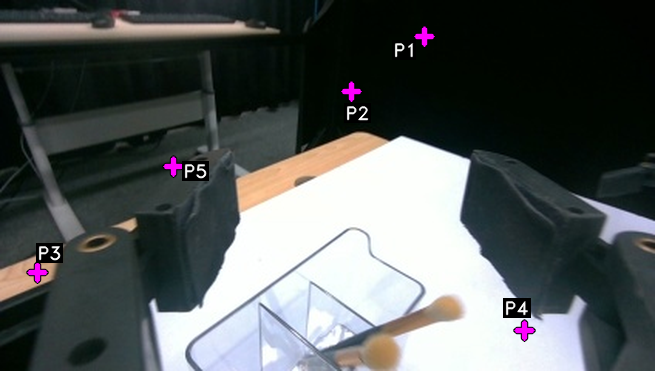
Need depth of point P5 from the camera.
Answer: 182.4 centimeters.
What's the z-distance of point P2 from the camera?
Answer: 143.6 centimeters.
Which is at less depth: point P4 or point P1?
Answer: Point P4.
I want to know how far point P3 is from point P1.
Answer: 113.8 centimeters.
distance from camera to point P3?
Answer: 31.8 centimeters.
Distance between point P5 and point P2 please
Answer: 105.9 centimeters.
